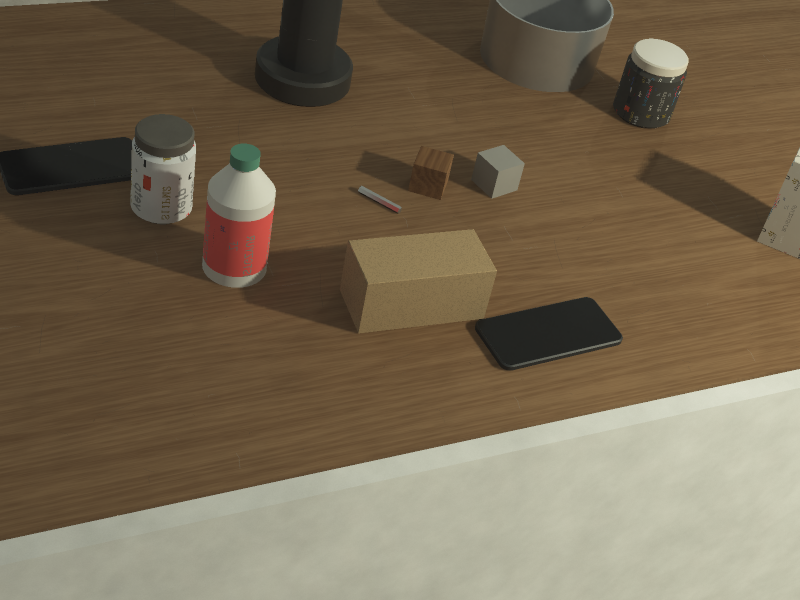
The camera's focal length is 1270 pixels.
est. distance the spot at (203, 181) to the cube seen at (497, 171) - 0.35 m.
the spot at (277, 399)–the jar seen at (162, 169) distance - 0.29 m.
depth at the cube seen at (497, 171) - 1.51 m.
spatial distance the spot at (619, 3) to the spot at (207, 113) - 0.73 m.
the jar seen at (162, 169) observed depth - 1.35 m.
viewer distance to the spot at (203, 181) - 1.47 m.
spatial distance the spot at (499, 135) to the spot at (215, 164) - 0.38 m.
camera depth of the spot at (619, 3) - 1.97 m.
